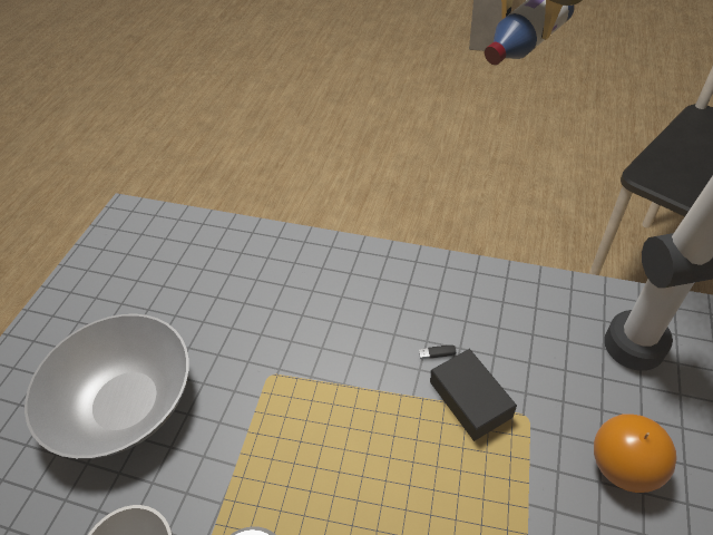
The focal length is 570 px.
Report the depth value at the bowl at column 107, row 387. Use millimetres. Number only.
722
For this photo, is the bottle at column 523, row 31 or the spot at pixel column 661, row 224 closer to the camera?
bottle at column 523, row 31
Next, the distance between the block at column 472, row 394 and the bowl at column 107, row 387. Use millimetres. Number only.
451
